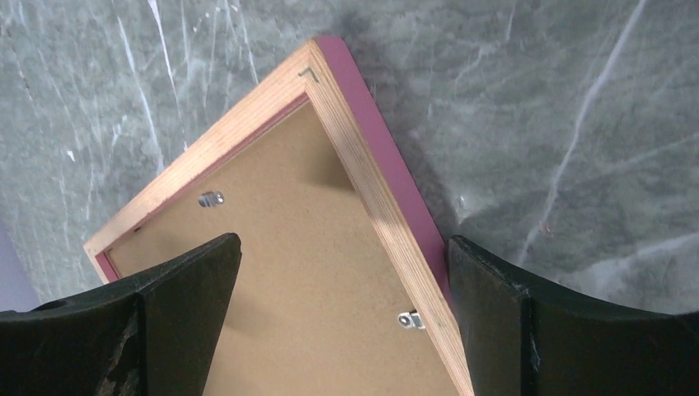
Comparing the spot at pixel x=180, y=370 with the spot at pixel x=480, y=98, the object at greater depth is the spot at pixel x=480, y=98.
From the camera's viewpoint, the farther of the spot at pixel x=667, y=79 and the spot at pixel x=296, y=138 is the spot at pixel x=296, y=138.
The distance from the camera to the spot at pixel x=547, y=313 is 70 mm.
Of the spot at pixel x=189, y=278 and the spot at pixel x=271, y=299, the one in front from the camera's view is the spot at pixel x=189, y=278.
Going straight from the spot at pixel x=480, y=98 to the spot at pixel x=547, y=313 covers 83 mm.
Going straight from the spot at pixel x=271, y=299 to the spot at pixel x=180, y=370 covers 126 mm.
